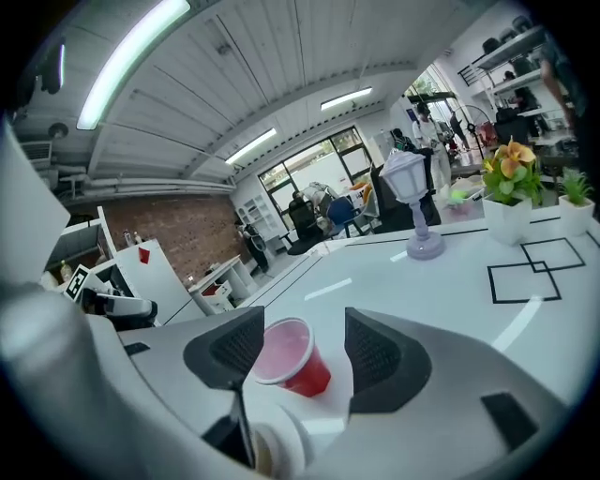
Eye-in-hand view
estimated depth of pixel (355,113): 10.5 ft.
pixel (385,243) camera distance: 1.1 ft.
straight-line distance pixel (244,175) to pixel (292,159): 5.2 ft.
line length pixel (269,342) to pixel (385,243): 1.1 ft.
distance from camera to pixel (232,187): 12.5 ft.
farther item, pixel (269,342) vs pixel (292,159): Pixel (292,159).
